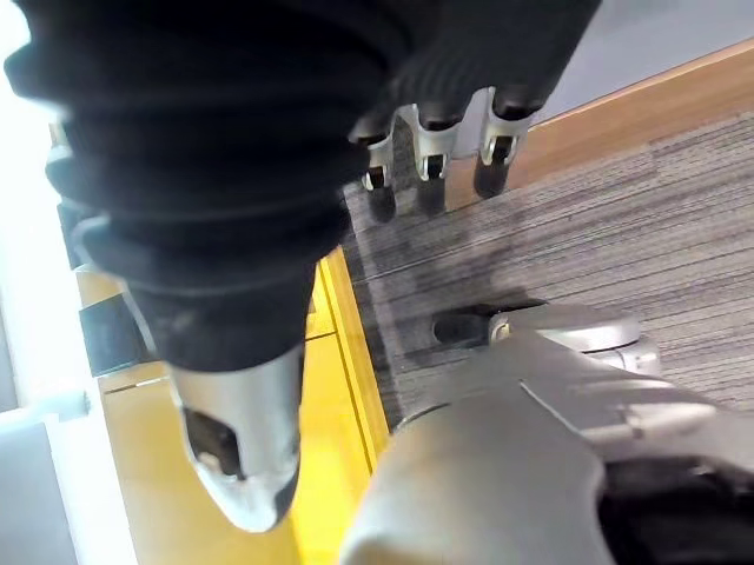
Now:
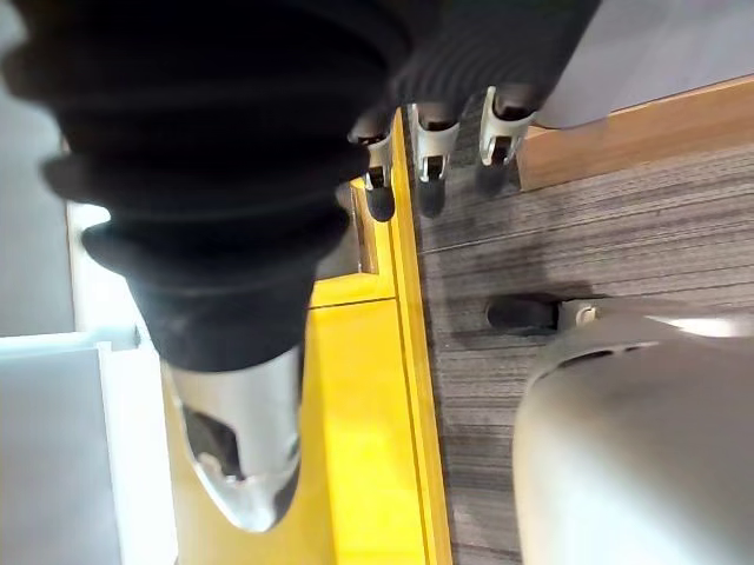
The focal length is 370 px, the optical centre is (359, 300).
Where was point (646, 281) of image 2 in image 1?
[570, 282]
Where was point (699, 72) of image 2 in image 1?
[569, 98]
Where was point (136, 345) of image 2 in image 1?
[85, 412]
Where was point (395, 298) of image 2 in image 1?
[334, 332]
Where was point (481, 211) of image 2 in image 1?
[414, 234]
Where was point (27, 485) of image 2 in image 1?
out of view
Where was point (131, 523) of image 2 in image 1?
out of view
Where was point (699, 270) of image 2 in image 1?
[614, 265]
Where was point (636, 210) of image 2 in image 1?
[551, 218]
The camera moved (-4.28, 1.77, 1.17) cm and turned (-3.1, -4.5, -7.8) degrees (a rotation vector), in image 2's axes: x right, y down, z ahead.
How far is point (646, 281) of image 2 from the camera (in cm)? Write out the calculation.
Match in image 1: (570, 282)
Lens distortion: small
With the camera's turn undone = (570, 282) rotated by (3.1, 4.5, 7.8) degrees = (613, 293)
Shift in x = 613 - 646 = -33 px
Pixels from centre = 613 - 359 = 254 px
Depth = (focal length · move right - pixels from centre · move ahead) / shift = (370 · (-4.28) - 254 · 1.17) / (-33) = (-1583.6 - 297.18) / (-33) = -1880.78 / (-33) = 57.0 cm
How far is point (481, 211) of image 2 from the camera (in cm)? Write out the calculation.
Match in image 1: (414, 234)
Lens distortion: small
With the camera's turn undone = (414, 234) rotated by (3.1, 4.5, 7.8) degrees = (455, 222)
Shift in x = 455 - 481 = -26 px
Pixels from centre = 455 - 359 = 96 px
Depth = (focal length · move right - pixels from centre · move ahead) / shift = (370 · (-4.28) - 96 · 1.17) / (-26) = (-1583.6 - 112.32) / (-26) = -1695.92 / (-26) = 65.2 cm
